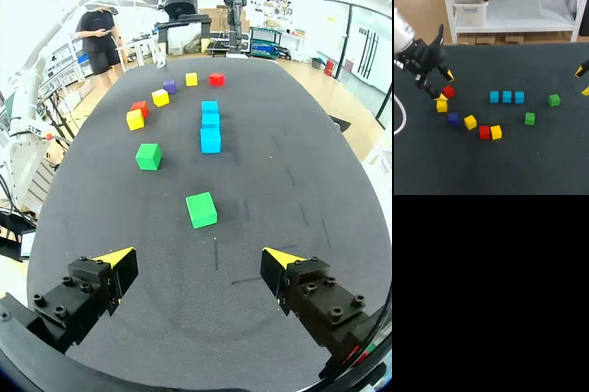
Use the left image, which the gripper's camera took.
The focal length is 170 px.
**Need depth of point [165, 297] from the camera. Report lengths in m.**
I'd estimate 0.174 m.

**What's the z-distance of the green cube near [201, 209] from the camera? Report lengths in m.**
Roughly 0.195 m from the viewpoint.

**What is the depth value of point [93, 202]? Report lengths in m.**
0.246 m from the camera.

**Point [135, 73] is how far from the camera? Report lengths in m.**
Point [135, 73] sits about 0.538 m away.

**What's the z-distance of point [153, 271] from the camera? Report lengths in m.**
I'd estimate 0.191 m.

